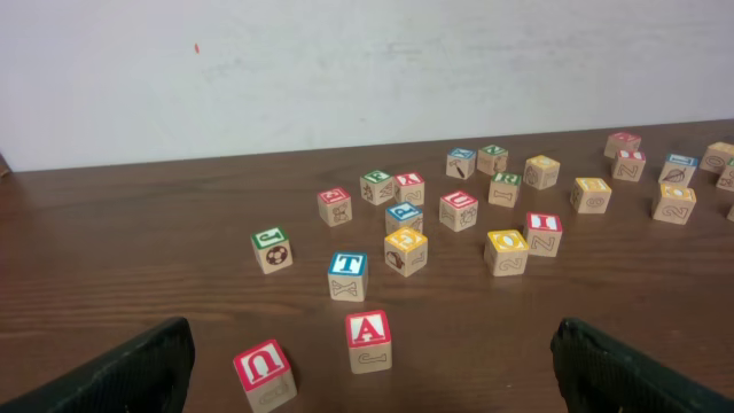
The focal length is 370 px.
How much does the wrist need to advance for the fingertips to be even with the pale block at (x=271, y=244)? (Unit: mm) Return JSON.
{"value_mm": 228}
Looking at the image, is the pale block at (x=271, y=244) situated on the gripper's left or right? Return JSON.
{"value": "left"}
